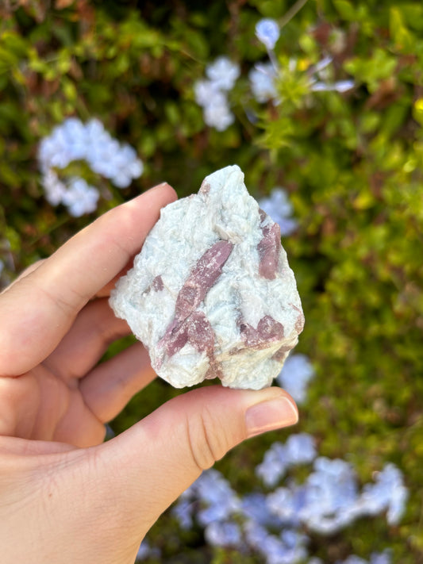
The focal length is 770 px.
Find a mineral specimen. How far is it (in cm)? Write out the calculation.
Pixel: (213, 289)
Endpoints: (209, 177), (223, 385)
Apparent size = sqrt((223 - 209)^2 + (385 - 177)^2) = 208 px
True size ≈ 6.3 cm
Distance = focal length * true size / apparent size = 770 * 6.3 / 208 = 23.3 cm
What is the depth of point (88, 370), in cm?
30.7
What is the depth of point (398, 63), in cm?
29.5
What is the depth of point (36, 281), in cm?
25.3
